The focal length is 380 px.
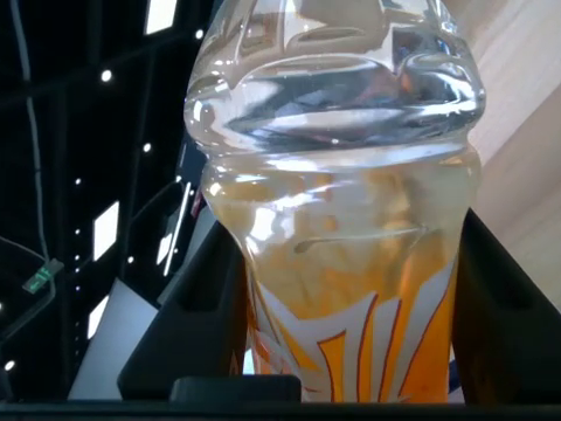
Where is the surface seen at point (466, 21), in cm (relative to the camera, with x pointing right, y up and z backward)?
(17.6, 17.9, -34.7)

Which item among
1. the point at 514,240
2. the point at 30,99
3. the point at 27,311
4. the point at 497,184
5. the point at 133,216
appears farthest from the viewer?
the point at 133,216

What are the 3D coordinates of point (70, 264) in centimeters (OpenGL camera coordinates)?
(-201.4, -52.9, -387.8)

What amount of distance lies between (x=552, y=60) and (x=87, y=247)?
13.975ft

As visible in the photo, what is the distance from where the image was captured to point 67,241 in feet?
12.085

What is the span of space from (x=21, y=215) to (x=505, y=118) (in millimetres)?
3531

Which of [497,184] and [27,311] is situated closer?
[497,184]

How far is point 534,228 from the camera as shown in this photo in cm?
28.9

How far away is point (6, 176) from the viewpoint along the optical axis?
2.868 m

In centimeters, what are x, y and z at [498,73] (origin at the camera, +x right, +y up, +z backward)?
(21.7, 13.7, -36.3)

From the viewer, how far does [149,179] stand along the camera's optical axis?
434.6 centimetres

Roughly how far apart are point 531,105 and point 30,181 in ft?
11.266

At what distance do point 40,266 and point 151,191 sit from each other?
1.354 metres

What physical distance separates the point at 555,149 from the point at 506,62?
103 millimetres

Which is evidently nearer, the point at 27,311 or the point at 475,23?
the point at 475,23

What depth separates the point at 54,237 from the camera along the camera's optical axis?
3.538m

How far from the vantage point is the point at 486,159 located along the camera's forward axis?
1.389ft

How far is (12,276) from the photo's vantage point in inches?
131.17

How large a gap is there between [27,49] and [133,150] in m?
1.394

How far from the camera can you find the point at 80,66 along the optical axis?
295.5cm

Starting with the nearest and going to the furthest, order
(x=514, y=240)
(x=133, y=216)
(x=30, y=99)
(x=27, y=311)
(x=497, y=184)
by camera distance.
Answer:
(x=514, y=240) < (x=497, y=184) < (x=30, y=99) < (x=27, y=311) < (x=133, y=216)

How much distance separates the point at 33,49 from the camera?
262.0cm
